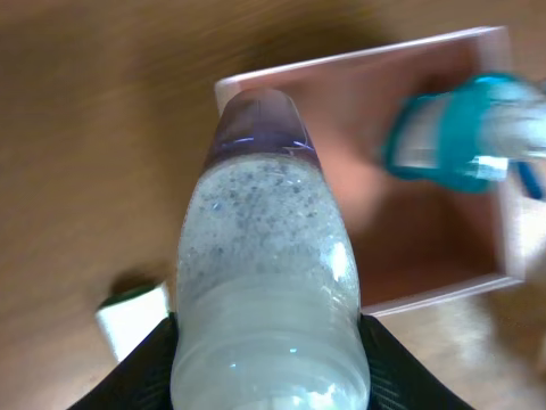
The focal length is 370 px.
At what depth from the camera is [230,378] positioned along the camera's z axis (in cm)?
6.7

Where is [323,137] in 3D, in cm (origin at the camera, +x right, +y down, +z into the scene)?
(4.7, -6.3, 34.7)

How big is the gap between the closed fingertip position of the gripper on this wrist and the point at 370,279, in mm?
273

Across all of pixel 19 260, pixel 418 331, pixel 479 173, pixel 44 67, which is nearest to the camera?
pixel 479 173

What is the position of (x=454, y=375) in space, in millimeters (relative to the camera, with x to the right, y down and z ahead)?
(199, 186, 400)

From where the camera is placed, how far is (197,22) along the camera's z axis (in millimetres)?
325

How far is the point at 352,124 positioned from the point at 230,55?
128 mm

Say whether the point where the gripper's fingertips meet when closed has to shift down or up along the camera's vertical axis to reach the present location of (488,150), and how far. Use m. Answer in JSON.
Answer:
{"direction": "up", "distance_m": 0.065}

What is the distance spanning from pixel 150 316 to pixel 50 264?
0.11 metres

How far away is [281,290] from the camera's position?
76 mm

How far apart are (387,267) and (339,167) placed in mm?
111

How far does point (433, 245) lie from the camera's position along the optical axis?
371 mm

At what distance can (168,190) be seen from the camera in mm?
345

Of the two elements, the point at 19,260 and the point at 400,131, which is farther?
the point at 19,260

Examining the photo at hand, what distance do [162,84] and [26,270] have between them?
0.708ft

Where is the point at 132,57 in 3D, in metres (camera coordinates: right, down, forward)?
(-0.124, -0.130, 0.325)

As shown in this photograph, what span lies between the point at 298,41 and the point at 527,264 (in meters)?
0.33

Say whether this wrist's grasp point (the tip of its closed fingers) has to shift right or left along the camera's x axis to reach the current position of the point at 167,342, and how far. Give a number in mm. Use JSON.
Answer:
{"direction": "left", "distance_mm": 22}

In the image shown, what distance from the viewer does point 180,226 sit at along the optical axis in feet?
1.15

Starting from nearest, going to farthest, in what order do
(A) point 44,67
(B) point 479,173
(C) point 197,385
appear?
(C) point 197,385 → (B) point 479,173 → (A) point 44,67

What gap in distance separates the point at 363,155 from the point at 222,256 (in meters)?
0.29

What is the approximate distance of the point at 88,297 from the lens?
355mm

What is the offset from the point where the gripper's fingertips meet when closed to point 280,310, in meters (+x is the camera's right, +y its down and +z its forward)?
(0.002, -0.013, -0.022)

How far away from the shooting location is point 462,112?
23.7 cm

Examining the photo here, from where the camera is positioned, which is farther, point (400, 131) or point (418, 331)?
point (418, 331)

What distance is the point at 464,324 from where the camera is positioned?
39.2 cm

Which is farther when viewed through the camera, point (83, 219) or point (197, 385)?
point (83, 219)
